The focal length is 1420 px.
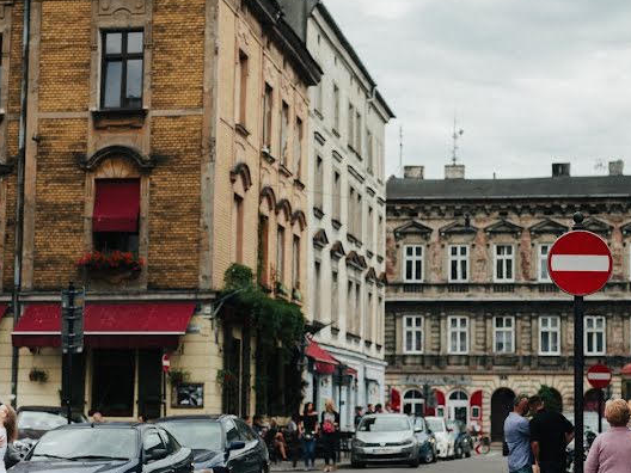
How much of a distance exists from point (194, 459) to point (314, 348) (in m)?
25.9

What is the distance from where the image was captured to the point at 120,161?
123ft

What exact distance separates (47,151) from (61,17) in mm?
3607

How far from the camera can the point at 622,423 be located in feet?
42.3

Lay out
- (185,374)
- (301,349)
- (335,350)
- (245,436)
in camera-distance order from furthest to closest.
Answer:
(335,350) → (301,349) → (185,374) → (245,436)

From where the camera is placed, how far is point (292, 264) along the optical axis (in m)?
46.7

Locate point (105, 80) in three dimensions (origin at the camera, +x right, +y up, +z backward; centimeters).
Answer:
(-560, 416, -3808)

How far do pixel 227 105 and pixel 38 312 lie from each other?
739cm

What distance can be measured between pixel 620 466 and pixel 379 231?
5323 cm

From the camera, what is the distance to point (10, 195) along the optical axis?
38260 millimetres

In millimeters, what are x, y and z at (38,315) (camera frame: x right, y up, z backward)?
(-7194, -2068, -37095)

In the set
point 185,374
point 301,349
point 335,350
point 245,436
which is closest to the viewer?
point 245,436

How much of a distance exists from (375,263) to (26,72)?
28397 mm

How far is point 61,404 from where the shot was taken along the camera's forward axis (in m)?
35.8

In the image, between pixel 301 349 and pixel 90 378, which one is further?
pixel 301 349

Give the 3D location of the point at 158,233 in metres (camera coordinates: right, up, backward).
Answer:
(-4.08, 0.08, -37.02)

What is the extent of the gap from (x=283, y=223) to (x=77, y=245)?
9.58 meters

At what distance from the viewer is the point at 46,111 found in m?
38.1

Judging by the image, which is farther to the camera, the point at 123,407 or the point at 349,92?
the point at 349,92

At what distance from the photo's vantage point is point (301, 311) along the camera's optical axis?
150 feet

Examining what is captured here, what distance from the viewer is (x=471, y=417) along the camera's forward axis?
79.5 metres

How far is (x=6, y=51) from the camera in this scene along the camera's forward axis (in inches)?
1515

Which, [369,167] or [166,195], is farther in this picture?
[369,167]
